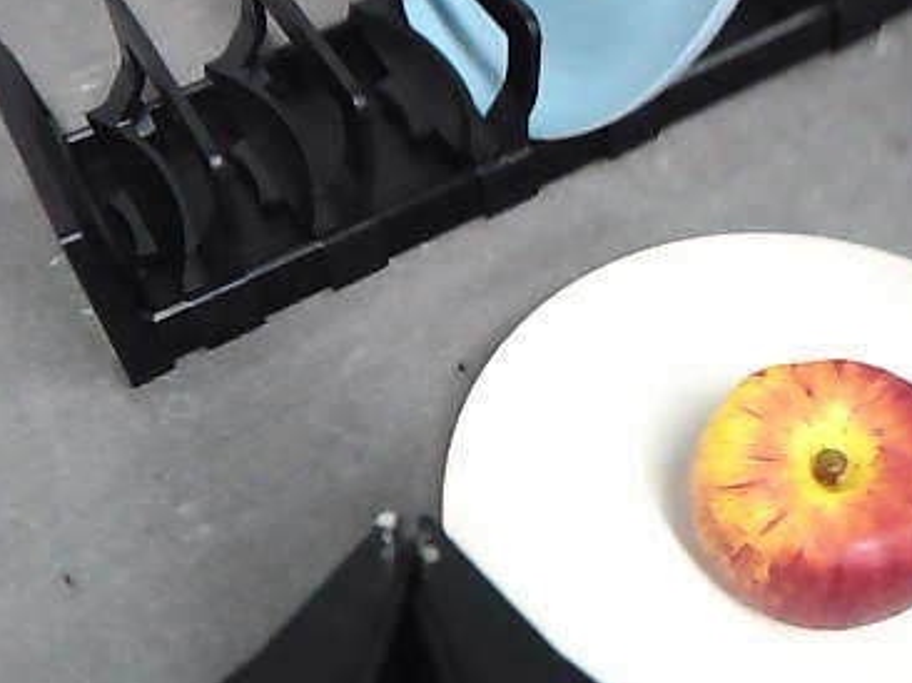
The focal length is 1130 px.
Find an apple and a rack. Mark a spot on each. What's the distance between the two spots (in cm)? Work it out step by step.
Apple: pixel (833, 484), depth ≈ 29.0 cm
Rack: pixel (325, 175), depth ≈ 42.4 cm
Difference across the image ≈ 17.0 cm
Depth difference = 42.4 − 29.0 = 13.4 cm
Distance = √(difference across the image² + depth difference²) = √(17.0² + 13.4²) = 21.6 cm
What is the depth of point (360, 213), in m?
0.412
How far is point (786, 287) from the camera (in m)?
0.386
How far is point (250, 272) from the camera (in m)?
0.402
